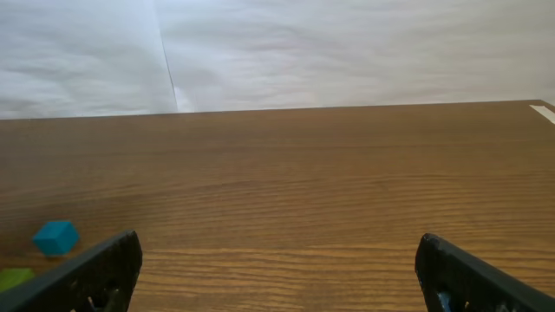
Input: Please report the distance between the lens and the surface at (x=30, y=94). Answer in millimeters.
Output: 625 mm
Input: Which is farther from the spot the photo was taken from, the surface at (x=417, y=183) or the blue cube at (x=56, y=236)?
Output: the surface at (x=417, y=183)
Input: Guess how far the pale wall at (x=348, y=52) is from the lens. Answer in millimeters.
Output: 566 mm
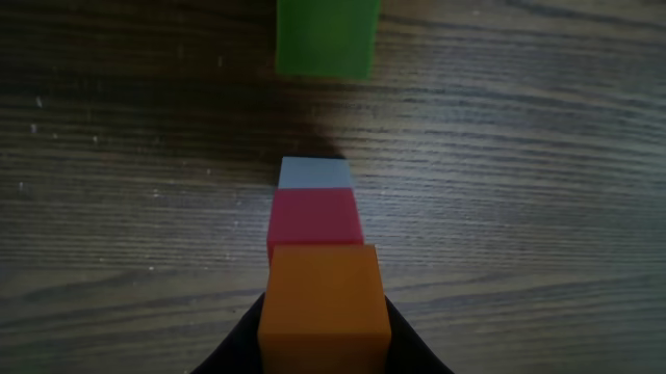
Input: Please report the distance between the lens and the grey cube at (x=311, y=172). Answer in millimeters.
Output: 123 mm
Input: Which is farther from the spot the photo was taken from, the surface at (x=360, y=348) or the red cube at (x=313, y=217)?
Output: the red cube at (x=313, y=217)
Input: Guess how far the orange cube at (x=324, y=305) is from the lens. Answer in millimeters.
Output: 70 mm
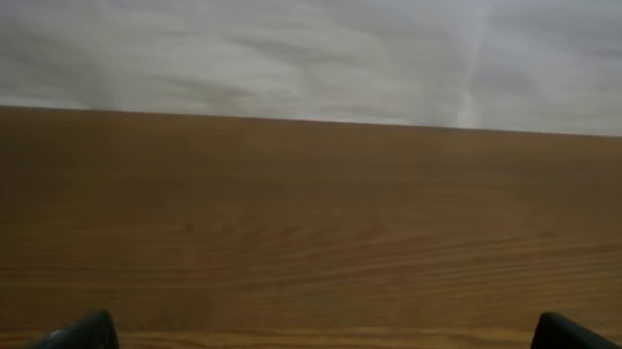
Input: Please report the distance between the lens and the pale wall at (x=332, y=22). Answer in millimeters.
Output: 577 mm
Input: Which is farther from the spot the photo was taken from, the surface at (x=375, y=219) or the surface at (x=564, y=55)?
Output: the surface at (x=564, y=55)
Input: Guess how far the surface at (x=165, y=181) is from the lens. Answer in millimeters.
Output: 473 mm
